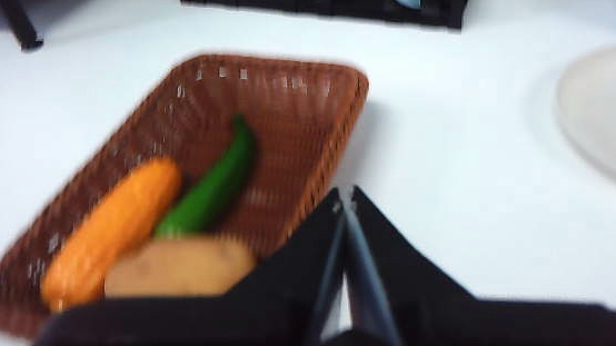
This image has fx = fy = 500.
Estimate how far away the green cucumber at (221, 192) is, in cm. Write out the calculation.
Physical size: about 3.2 cm
Opposite edges: (201, 177), (234, 201)
Size in the image = sqrt((234 - 201)^2 + (201 - 177)^2) = 41 px
Depth = focal length * physical size / size in the image = 500 * 3.2 / 41 = 39.0 cm
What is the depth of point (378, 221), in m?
0.11
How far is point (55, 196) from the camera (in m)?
0.37
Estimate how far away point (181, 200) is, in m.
0.38
